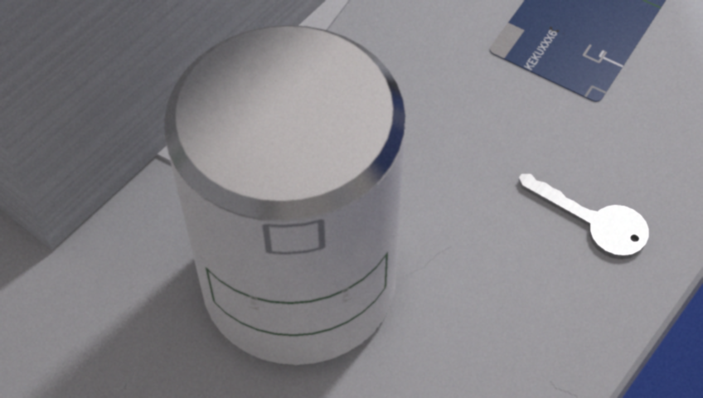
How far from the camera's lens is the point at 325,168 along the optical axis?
13.21 inches

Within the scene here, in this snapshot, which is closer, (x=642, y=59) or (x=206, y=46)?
(x=206, y=46)

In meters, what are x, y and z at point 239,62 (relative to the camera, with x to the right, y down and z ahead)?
(-0.035, -0.043, 0.357)

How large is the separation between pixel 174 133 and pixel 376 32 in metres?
0.184

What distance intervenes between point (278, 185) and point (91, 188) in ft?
0.451

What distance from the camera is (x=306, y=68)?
35.6 centimetres

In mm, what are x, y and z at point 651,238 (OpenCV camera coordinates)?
(118, 15, 450)

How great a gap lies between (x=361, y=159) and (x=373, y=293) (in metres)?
0.074

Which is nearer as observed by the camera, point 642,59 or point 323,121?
point 323,121

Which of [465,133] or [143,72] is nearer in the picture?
[143,72]

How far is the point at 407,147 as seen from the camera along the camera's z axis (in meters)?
0.474

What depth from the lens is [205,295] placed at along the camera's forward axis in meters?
0.413

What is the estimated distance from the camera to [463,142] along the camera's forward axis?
0.475 metres

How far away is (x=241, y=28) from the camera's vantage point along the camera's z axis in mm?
469

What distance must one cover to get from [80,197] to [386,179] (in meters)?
0.152

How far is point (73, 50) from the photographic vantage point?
1.271 ft

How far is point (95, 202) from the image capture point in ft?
1.484
